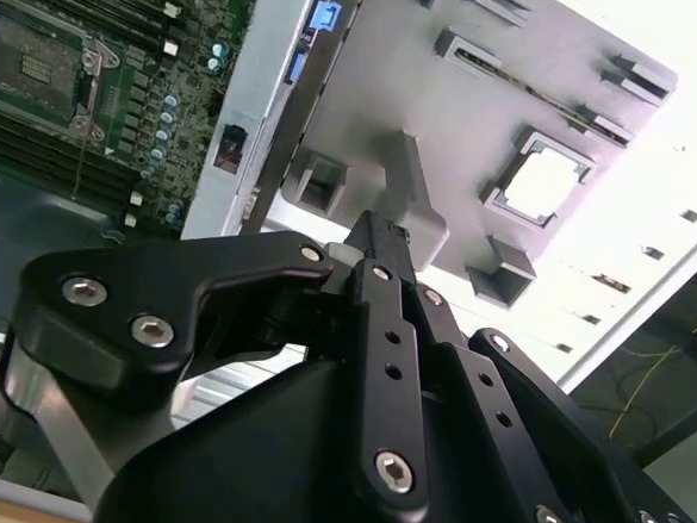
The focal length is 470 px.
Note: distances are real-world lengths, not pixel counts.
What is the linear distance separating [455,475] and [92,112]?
0.350 metres

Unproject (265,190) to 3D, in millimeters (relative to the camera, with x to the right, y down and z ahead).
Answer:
(-63, -54, 358)

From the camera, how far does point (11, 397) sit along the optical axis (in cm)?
7.6

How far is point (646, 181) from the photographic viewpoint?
368 mm

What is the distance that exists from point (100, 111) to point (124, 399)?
1.073 feet

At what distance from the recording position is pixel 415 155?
0.317 m

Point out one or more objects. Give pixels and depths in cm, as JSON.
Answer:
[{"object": "tray", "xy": [466, 112], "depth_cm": 33.7}, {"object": "cpu", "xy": [540, 182], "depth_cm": 34.8}, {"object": "post", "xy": [417, 199], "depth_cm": 24.7}, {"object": "socket", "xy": [37, 63], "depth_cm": 31.4}]

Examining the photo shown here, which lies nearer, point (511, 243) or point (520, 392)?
point (520, 392)

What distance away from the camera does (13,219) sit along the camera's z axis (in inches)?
12.94

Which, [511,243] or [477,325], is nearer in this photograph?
[511,243]

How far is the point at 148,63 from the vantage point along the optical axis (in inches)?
12.37

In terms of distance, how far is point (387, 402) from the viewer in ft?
0.245

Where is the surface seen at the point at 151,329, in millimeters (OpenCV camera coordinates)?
(-30, 10, 71)

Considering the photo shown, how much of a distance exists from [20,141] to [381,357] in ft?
1.225

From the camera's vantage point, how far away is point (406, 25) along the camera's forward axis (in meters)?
0.309

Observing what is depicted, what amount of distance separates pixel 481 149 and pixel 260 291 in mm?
292

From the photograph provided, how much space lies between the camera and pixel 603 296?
42.5cm

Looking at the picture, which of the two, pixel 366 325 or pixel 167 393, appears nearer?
pixel 167 393
